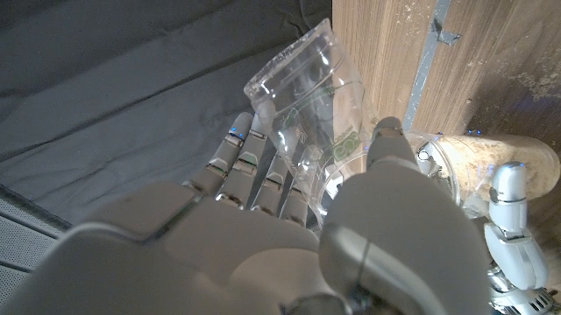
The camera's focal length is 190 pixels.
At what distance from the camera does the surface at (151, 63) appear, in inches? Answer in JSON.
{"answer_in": 15.7}

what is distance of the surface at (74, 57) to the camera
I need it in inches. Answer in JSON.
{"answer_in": 14.1}

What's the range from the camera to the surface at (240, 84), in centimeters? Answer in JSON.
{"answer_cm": 48.2}

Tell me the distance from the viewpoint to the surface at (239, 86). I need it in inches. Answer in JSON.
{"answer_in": 19.0}

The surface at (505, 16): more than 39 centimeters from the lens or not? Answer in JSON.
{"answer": false}

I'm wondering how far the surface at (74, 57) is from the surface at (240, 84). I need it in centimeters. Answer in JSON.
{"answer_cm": 30.3}

